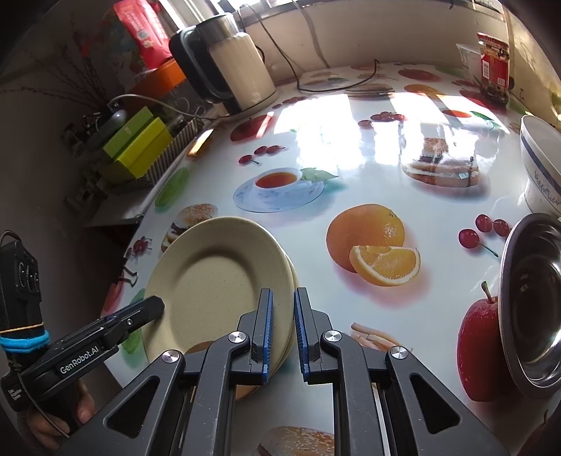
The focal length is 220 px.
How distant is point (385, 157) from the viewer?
7.69 inches

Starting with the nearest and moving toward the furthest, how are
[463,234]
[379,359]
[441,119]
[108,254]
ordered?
1. [379,359]
2. [463,234]
3. [441,119]
4. [108,254]

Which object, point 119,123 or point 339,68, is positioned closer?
point 119,123

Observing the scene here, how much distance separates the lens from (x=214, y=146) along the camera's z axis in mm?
361

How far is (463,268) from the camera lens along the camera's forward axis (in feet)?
0.38

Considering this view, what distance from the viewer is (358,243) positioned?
0.528 ft

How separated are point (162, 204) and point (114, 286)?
6.46 inches

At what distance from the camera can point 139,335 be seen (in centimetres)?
19.9

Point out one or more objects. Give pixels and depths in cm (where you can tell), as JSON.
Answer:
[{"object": "blue band", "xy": [540, 165]}, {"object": "beige plate", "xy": [214, 281], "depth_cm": 15.7}, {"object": "steel bowl", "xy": [533, 309]}, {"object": "red jar", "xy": [494, 53]}]

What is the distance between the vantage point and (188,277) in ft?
0.56

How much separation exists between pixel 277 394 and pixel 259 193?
196mm

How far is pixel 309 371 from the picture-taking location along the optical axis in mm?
64

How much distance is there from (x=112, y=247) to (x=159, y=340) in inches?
38.96

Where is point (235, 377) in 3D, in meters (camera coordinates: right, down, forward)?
(-0.016, 0.049, 0.063)

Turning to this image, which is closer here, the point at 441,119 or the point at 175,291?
the point at 175,291

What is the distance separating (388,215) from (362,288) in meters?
0.07

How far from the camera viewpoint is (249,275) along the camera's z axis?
0.14 metres

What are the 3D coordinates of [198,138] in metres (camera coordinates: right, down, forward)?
(-0.184, -0.227, 0.424)
